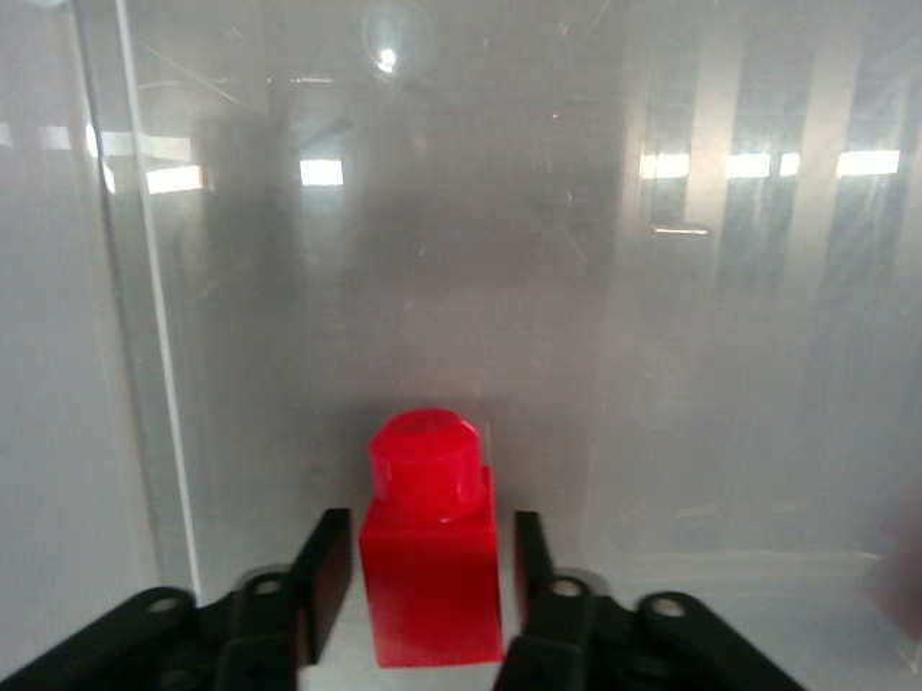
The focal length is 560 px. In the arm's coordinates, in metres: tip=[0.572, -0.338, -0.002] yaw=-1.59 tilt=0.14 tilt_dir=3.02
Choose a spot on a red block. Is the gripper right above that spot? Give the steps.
Red block: at (430, 583)
Where the gripper would land: (430, 562)
Error right in the picture ≈ 0.004 m
Error up in the picture ≈ 0.018 m (measured parallel to the ground, though from here the point appears below the landing spot)
Picture right, in the arm's axes = (cos(yaw), sin(yaw)) = (cos(-1.59), sin(-1.59)) = (-0.019, -1.000)
Picture up, in the arm's axes = (-sin(yaw), cos(yaw)) = (1.000, -0.019)
Move = error right * picture right + error up * picture up = 0.004 * (-0.019, -1.000) + 0.018 * (1.000, -0.019) = (0.018, -0.004) m
Target = tip + move = (0.572, -0.338) + (0.018, -0.004) = (0.590, -0.342) m
Length of the move = sqrt(0.018^2 + (-0.004)^2) = 0.018 m
Lined up (within 0.02 m)? 0.018 < 0.02, so yes
